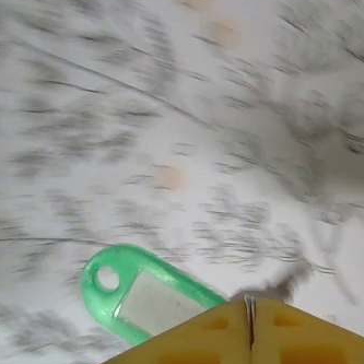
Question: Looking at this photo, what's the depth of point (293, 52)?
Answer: Around 131 millimetres

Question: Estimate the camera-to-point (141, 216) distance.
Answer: Around 168 millimetres

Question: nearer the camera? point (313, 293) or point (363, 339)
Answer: Point (363, 339)

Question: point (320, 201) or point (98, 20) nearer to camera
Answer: Point (320, 201)

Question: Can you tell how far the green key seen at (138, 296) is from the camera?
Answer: Around 174 millimetres

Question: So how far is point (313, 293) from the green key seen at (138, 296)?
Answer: Around 69 millimetres

